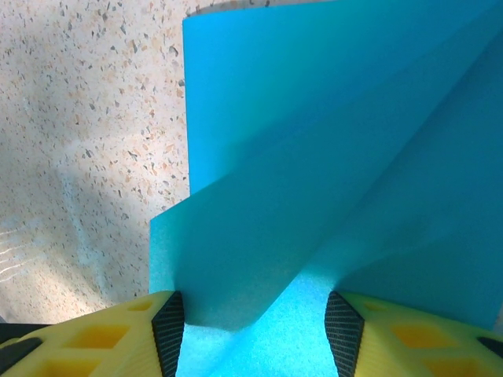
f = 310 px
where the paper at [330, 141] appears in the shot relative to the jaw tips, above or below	Above
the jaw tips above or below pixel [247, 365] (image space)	Above
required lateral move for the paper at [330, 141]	Right
